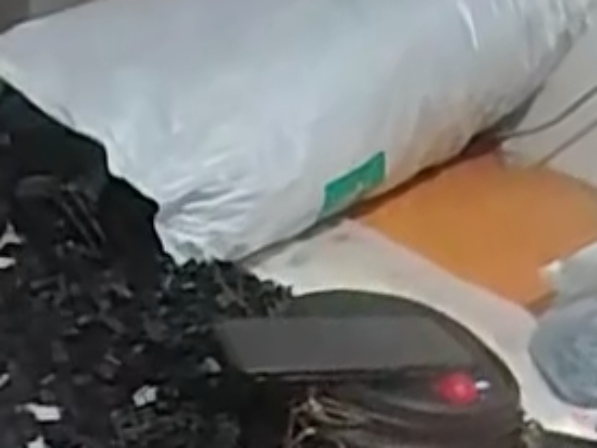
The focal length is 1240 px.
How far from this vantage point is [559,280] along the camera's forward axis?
0.97 metres

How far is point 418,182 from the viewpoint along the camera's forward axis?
140.3cm

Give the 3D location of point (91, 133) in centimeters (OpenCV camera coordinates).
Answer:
(-17.9, -7.8, 106.6)

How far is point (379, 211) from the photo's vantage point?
129.4 centimetres

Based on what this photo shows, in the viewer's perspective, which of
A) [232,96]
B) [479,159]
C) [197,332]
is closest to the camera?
[197,332]

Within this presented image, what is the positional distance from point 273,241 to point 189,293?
0.18 metres

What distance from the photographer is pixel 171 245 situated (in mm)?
1019

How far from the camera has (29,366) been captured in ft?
2.81

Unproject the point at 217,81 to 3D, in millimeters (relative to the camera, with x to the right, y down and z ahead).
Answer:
(-74, -129, 1122)

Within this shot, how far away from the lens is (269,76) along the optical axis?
1156 millimetres

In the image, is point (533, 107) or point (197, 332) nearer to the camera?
point (197, 332)

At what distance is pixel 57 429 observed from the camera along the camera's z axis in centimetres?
79.2

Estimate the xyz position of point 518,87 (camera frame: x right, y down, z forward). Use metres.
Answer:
(0.252, -0.156, 1.435)

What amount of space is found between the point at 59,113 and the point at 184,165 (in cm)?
11.9

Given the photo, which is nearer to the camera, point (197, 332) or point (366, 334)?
point (366, 334)

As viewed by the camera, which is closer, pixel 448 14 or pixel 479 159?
pixel 448 14

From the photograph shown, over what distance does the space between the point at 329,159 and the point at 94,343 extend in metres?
0.40

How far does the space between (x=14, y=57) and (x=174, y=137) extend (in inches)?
6.31

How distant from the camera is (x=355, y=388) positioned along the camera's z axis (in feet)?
2.45

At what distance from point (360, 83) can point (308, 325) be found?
1.559 feet

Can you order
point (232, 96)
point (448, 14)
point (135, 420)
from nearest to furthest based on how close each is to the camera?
point (135, 420) → point (232, 96) → point (448, 14)

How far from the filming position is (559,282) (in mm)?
976

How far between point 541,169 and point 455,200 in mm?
121
